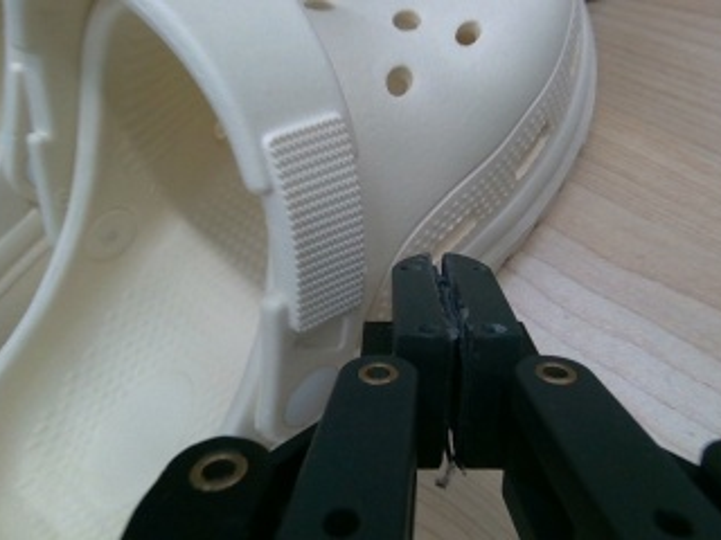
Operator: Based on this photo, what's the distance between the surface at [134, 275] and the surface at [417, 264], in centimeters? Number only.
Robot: 9.3
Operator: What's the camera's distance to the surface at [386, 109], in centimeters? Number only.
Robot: 10.7
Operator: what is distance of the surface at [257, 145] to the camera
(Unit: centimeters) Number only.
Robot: 7.7
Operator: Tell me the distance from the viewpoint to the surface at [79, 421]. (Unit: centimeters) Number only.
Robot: 14.2
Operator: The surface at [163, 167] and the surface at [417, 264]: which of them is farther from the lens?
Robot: surface at [163, 167]
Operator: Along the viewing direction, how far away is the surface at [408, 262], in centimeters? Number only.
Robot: 9.6
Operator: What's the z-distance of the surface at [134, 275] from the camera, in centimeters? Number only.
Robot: 14.7
